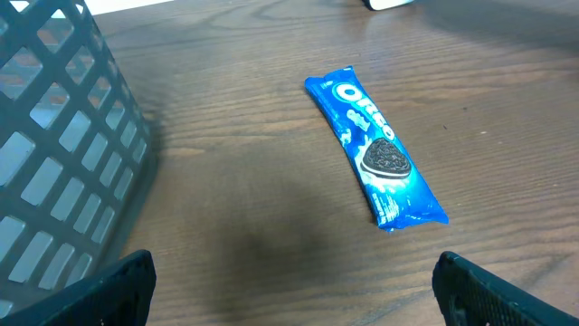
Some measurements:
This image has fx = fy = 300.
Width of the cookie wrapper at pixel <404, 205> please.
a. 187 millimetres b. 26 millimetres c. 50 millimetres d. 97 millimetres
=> c
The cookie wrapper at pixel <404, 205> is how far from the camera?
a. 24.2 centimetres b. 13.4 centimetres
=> a
